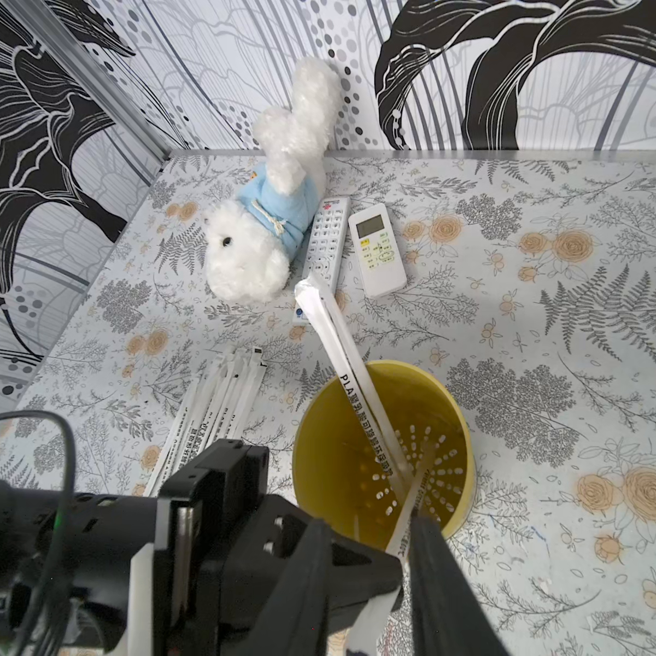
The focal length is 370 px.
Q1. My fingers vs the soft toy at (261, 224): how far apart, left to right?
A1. Just about 0.137 meters left.

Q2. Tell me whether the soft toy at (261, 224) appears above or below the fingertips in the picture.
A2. In the picture, the soft toy at (261, 224) is above the fingertips.

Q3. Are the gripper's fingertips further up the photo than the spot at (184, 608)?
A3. Yes.

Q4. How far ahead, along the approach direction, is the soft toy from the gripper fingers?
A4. 0.389 meters ahead.

